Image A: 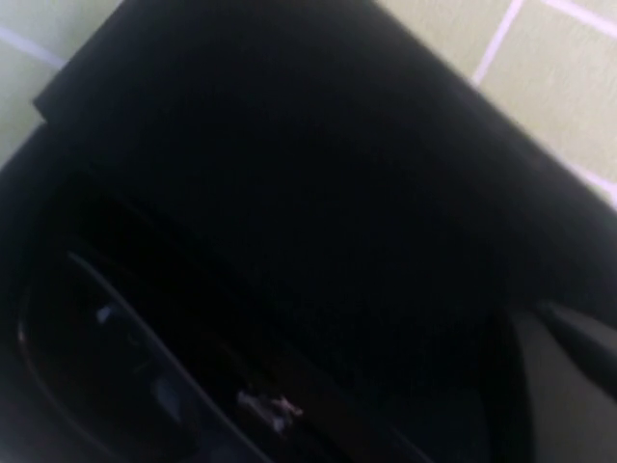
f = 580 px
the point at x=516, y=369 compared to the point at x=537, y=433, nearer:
the point at x=537, y=433
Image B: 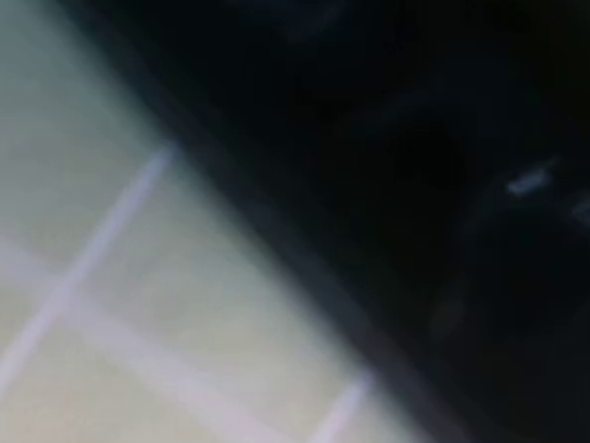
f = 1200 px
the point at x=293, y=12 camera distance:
19.3 cm
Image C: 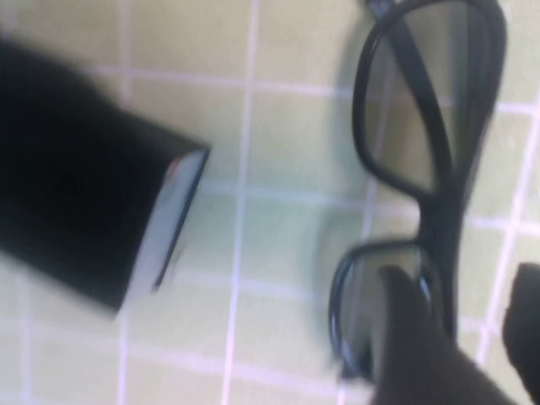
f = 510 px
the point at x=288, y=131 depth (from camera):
18.8 cm
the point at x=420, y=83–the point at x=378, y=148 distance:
2.6 cm
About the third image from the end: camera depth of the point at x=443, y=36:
16.9 cm
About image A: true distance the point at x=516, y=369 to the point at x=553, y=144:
9.5 cm
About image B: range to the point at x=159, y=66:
19.8 cm
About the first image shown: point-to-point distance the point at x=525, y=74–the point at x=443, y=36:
2.6 cm
